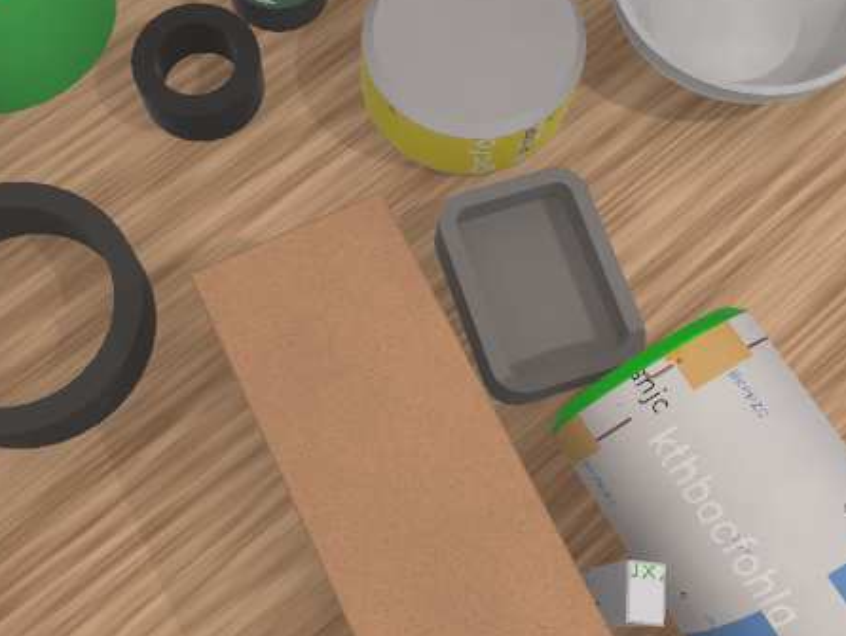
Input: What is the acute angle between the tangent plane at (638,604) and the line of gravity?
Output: approx. 87°
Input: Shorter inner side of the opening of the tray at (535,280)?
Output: approx. 4.6 cm
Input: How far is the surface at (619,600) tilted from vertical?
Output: approx. 1°
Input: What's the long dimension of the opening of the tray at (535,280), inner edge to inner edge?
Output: approx. 6.8 cm
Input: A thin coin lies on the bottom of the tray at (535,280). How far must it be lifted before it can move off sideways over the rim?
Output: approx. 1.3 cm
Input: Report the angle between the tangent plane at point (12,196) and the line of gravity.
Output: approx. 88°
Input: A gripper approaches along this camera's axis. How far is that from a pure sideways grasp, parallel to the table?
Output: approx. 70°
